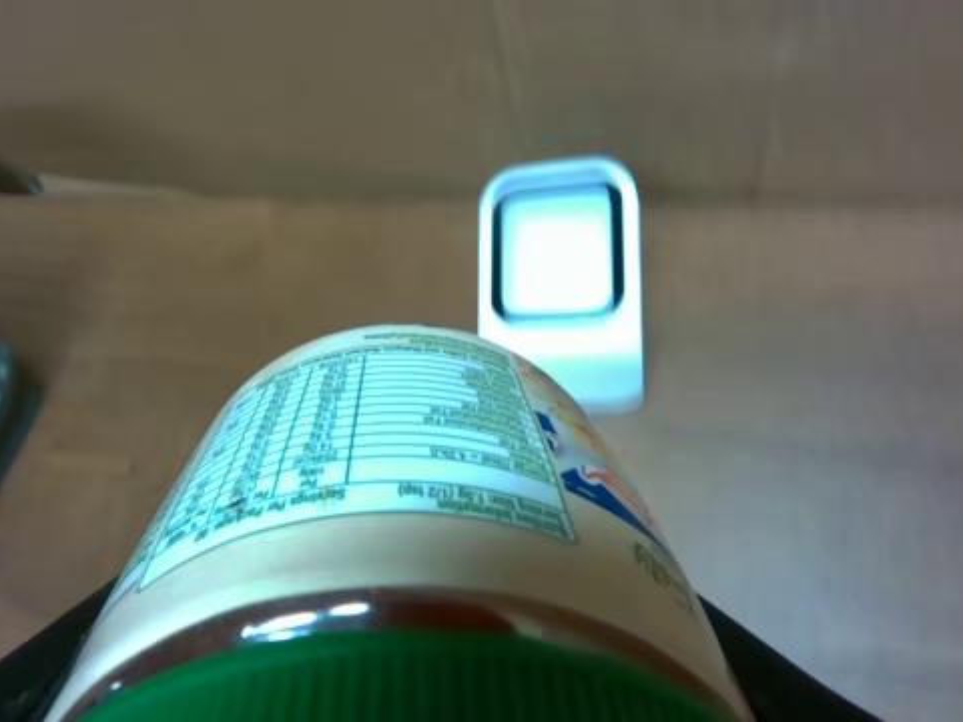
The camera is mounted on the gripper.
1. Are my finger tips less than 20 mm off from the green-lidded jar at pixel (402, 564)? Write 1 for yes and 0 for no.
0
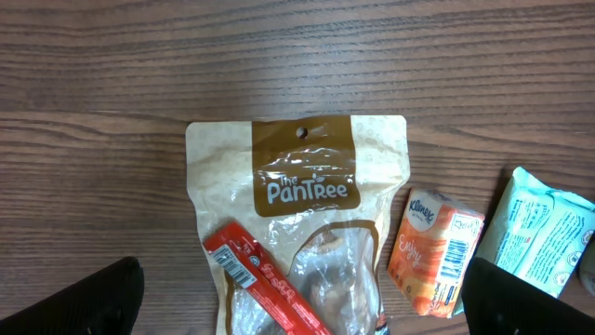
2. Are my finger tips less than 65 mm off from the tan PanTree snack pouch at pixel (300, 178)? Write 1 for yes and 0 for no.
0
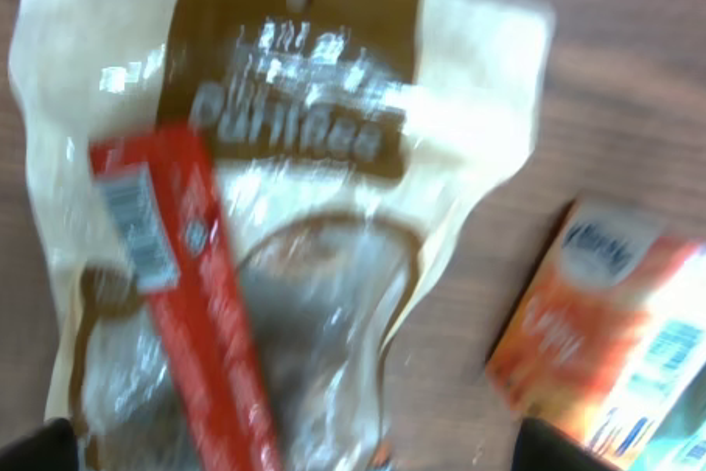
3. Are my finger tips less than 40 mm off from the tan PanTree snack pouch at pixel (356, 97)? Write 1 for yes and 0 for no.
0
